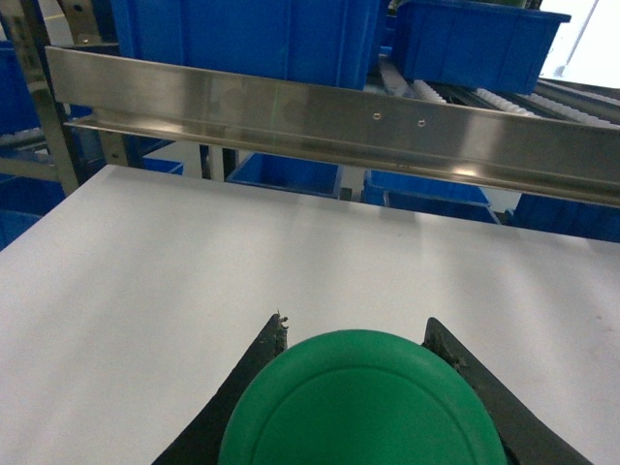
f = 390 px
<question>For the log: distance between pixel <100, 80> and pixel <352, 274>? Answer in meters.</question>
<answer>0.423</answer>
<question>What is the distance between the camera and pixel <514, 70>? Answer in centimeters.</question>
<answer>93.0</answer>
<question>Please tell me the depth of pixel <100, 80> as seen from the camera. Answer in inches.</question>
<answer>20.2</answer>
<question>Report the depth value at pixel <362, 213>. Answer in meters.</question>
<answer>0.611</answer>
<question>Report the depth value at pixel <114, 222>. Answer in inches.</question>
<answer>20.9</answer>
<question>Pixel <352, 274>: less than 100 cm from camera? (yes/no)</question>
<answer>Yes.</answer>
